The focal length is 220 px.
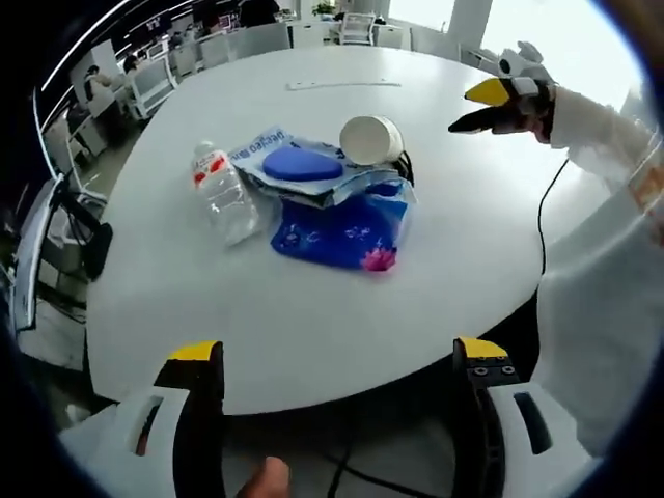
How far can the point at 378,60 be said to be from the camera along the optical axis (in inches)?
23.06

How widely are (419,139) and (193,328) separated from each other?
17.01 inches

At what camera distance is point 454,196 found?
27.8 cm

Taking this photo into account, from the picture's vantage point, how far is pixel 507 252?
240 mm

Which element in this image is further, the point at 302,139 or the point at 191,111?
the point at 191,111

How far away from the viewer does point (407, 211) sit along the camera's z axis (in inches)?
7.71

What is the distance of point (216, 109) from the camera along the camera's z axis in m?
0.384

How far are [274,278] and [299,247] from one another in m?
0.041

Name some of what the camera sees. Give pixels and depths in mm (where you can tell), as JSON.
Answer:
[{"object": "blue floral pouch", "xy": [337, 223], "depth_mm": 223}, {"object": "white printed packet", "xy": [255, 157], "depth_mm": 276}, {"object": "clear plastic bottle", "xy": [220, 192]}, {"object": "white paper cup", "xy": [369, 139], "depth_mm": 200}]

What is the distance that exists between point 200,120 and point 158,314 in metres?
0.418

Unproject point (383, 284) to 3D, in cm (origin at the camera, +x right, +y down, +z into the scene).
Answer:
(4.5, 3.8, 21.7)

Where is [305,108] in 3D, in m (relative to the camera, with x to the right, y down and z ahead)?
(-0.065, -0.273, 0.368)

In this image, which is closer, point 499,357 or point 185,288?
point 499,357

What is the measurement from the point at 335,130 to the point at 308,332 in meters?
0.309

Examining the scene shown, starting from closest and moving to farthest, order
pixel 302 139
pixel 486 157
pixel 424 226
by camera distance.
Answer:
pixel 424 226 → pixel 302 139 → pixel 486 157

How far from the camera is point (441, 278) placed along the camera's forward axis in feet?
0.729

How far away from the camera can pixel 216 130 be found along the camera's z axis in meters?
0.339

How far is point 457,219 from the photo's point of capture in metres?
0.260
